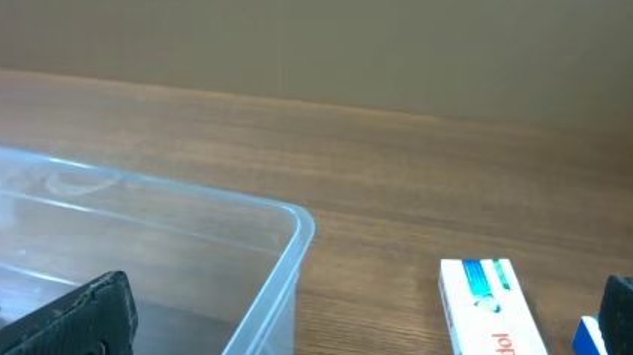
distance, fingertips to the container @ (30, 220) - 34 centimeters
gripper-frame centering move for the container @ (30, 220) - left: 24 centimeters / down: 13 centimeters
